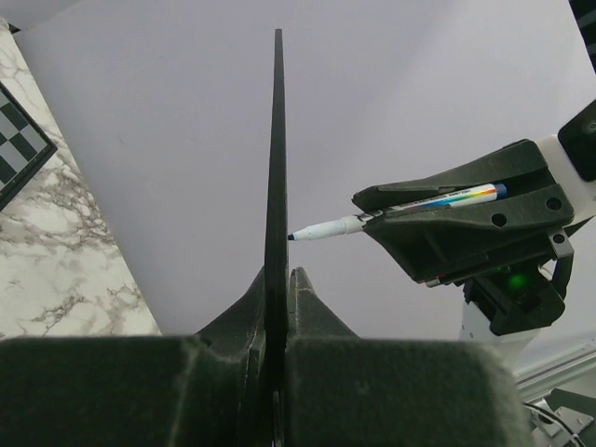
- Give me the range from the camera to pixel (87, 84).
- roughly 694 mm
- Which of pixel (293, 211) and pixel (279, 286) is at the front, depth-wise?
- pixel (279, 286)
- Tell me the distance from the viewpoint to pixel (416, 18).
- roughly 672 mm
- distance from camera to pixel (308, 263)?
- roughly 715 mm
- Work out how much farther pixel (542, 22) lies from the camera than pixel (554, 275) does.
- roughly 345 mm
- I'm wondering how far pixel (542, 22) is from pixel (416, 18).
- roughly 232 mm
